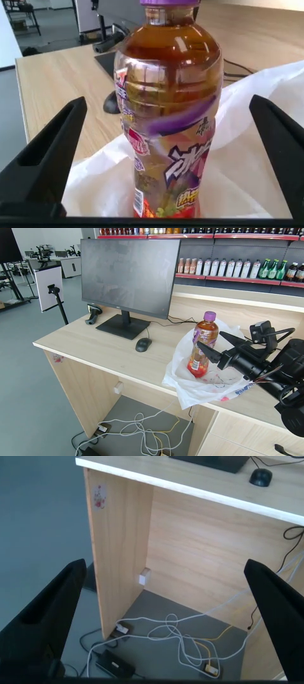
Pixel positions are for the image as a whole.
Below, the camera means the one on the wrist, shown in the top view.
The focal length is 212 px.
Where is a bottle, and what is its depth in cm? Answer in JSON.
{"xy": [167, 112], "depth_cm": 10.1}
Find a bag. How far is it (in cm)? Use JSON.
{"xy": [297, 112], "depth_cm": 21.1}
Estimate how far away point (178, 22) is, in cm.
9.8
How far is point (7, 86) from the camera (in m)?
2.481
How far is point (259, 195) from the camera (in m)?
0.214
